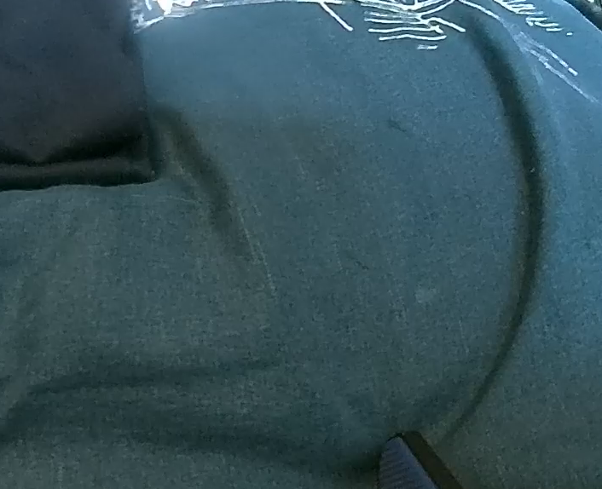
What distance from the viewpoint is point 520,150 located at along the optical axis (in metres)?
0.139

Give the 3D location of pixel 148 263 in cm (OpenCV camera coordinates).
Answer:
(-3.3, 0.4, 11.1)

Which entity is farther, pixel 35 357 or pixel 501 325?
pixel 501 325

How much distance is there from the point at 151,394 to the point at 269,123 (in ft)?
0.276

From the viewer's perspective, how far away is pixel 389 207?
0.129m

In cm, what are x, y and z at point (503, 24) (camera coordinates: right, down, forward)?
(7.6, -7.7, 16.6)

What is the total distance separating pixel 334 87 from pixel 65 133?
8.1cm

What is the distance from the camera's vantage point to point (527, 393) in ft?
0.332

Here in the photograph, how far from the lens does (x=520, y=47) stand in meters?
0.159

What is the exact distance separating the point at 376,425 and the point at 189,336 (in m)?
0.041

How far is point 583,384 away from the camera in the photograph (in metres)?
0.101

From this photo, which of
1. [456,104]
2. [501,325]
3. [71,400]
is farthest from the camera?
[456,104]

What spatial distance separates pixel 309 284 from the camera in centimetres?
11.3

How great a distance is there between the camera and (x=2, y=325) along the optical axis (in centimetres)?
9.3

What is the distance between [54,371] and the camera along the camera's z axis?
0.090 metres

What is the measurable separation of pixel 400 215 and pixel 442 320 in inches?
1.13

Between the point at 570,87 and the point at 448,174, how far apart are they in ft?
0.267

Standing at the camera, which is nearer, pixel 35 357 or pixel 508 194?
pixel 35 357

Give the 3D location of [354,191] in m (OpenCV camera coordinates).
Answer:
(0.014, -0.013, 0.131)

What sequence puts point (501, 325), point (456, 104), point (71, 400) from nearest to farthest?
point (71, 400) → point (501, 325) → point (456, 104)

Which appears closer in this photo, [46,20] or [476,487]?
[476,487]

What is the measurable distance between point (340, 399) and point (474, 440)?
2.9cm

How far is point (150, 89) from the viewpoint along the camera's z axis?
0.156m
